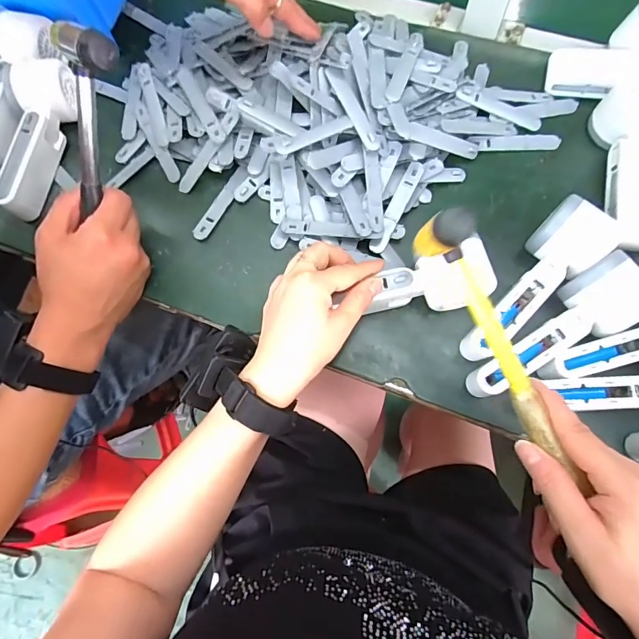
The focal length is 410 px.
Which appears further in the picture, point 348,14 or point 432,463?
point 432,463

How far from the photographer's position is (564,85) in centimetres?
43.2

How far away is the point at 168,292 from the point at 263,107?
0.650 feet

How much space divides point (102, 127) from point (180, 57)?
112 millimetres

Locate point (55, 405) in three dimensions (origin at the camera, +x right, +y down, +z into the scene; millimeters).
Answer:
(-222, 73, 348)

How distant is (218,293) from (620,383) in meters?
0.342

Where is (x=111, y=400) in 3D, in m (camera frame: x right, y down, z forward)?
(-0.282, 0.109, 0.560)

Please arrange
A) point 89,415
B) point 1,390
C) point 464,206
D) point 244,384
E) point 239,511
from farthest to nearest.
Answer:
point 89,415
point 239,511
point 464,206
point 1,390
point 244,384

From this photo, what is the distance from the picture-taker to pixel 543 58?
1.482 feet

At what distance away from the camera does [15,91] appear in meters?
0.415

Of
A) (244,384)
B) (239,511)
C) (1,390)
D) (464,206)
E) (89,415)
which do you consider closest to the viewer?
(244,384)

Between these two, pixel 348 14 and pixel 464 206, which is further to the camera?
pixel 348 14

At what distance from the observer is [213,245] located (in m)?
0.410

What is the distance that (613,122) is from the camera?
404 mm

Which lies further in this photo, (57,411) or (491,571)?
(491,571)

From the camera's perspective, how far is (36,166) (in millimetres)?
415

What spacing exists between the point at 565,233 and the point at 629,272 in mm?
56

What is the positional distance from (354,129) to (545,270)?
0.684ft

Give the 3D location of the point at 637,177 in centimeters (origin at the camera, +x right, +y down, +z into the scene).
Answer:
(29.4, -13.1, 38.2)

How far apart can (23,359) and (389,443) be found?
88.0 centimetres

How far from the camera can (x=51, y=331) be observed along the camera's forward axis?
0.340 m

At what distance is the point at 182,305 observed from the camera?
393 mm

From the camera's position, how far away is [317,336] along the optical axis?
0.295 meters
